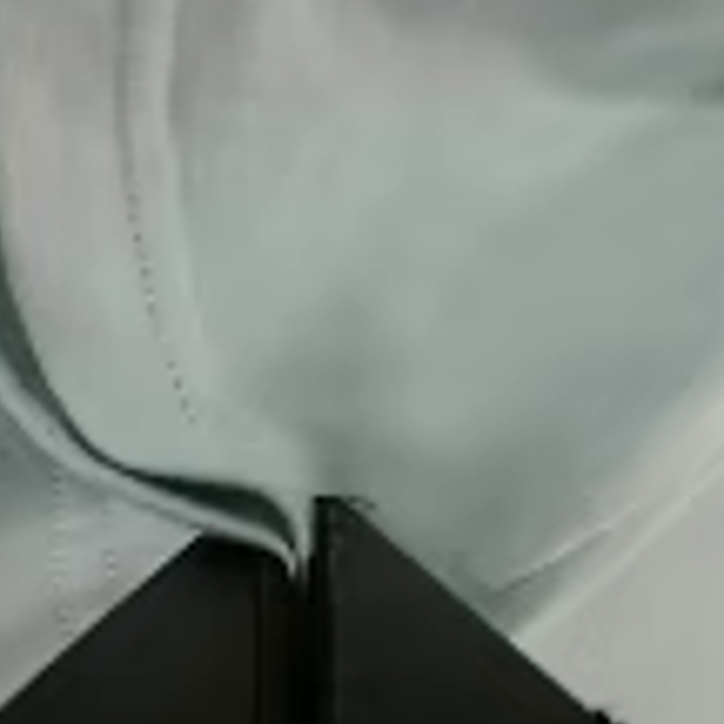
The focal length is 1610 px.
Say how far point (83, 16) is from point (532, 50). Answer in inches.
Just about 2.3 in.
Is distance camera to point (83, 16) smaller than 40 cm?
Yes
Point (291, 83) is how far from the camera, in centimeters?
Roughly 17.8 cm from the viewpoint.
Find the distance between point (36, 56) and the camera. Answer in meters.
0.161 m from the camera.
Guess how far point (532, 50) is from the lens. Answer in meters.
Around 0.193 m.
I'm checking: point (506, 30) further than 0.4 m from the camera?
No
